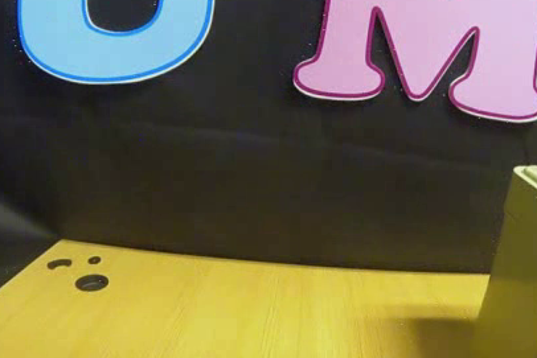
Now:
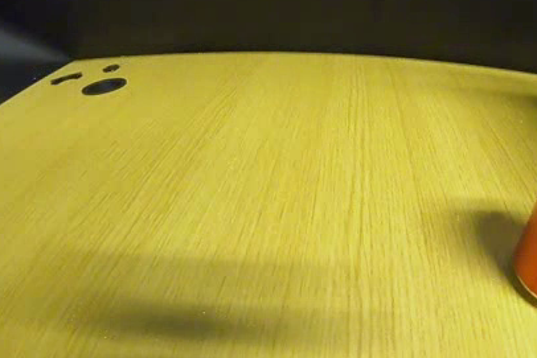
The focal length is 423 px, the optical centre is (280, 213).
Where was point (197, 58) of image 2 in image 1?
[158, 256]
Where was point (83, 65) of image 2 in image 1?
[71, 250]
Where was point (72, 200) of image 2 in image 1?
out of view
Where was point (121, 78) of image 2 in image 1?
[103, 275]
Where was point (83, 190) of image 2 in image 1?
out of view
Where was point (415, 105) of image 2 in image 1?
[308, 316]
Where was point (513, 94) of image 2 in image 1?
[389, 296]
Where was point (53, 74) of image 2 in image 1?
[47, 254]
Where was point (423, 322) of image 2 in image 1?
out of view
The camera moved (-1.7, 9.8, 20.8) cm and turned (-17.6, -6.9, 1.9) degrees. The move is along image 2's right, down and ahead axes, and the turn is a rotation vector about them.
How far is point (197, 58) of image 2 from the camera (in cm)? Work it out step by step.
Same point in image 1: (158, 256)
Lens distortion: too large to triangulate
Depth ≈ 51.0 cm
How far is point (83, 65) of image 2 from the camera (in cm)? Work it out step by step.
Same point in image 1: (71, 250)
Lens distortion: too large to triangulate
Depth ≈ 53.3 cm
